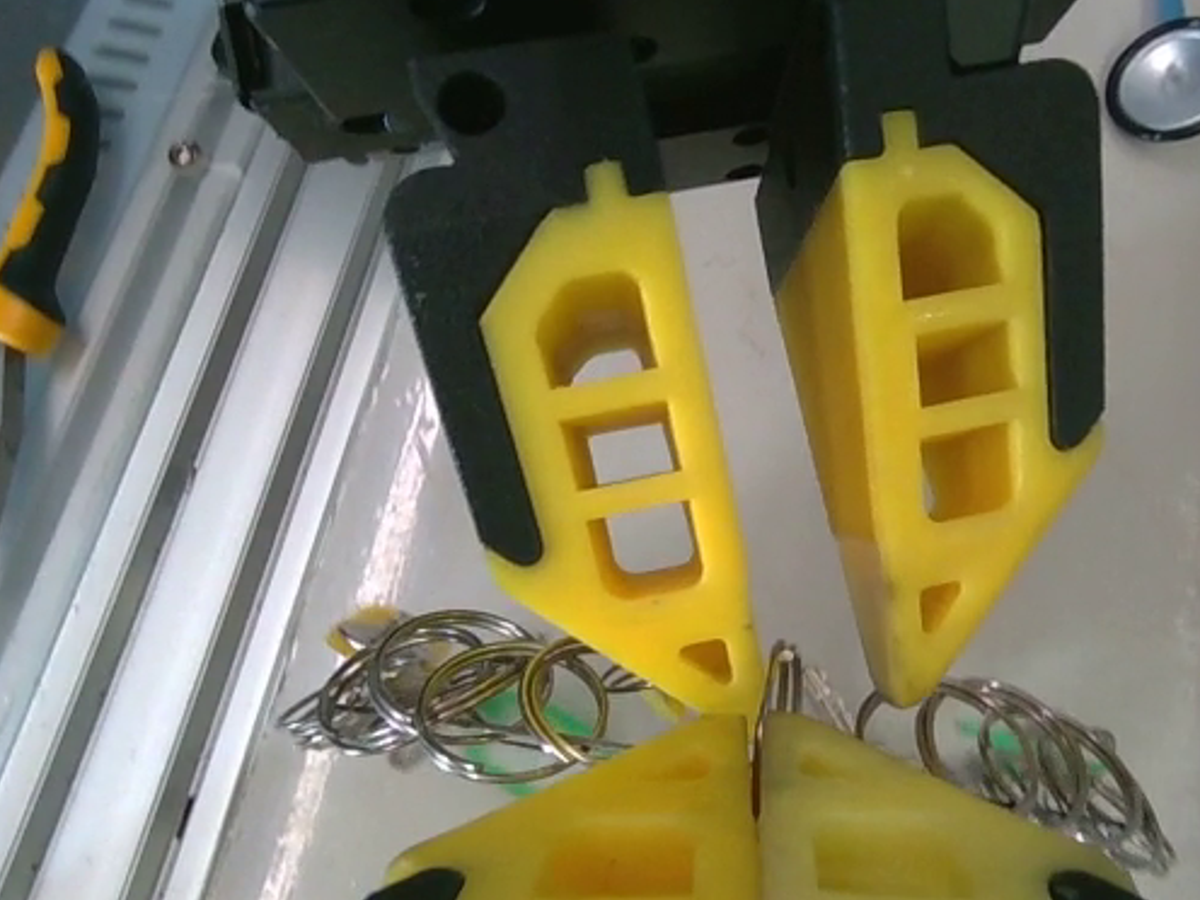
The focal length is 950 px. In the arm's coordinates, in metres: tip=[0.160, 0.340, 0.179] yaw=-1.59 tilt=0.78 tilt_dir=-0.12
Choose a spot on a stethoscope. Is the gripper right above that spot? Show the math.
Stethoscope: pixel (1179, 81)
Going straight down, the gripper lands at: (691, 745)
Offset right in the picture ≈ 0.155 m
Offset up in the picture ≈ 0.206 m
Picture right, in the arm's axes = (cos(yaw), sin(yaw)) = (cos(-1.59), sin(-1.59)) = (-0.019, -1.000)
Picture up, in the arm's axes = (-sin(yaw), cos(yaw)) = (1.000, -0.019)
Move = offset right × picture right + offset up × picture up = 0.155 × (-0.019, -1.000) + 0.206 × (1.000, -0.019) = (0.203, -0.159) m
Goal = tip + move = (0.160, 0.340) + (0.203, -0.159) = (0.363, 0.181) m
Length of the move = √(0.203² + (-0.159)²) = 0.258 m
Lined up (within 0.02 m)? 0.258 ≥ 0.02, so no
